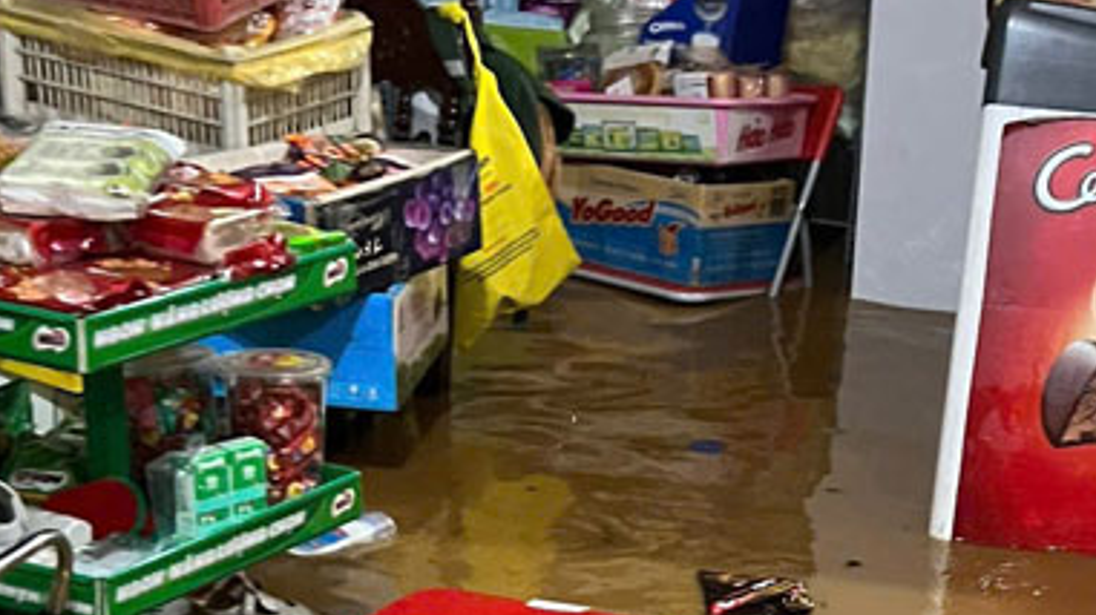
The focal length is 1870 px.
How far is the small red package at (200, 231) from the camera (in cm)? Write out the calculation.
Edges: (126, 228), (267, 237)
True span ≈ 18.8 cm
Apparent span = √((267 - 126)² + (237 - 228)²) = 141 px
Distance from the camera = focal length × true span / apparent span = 1870 × 18.8 / 141 = 249.3 cm
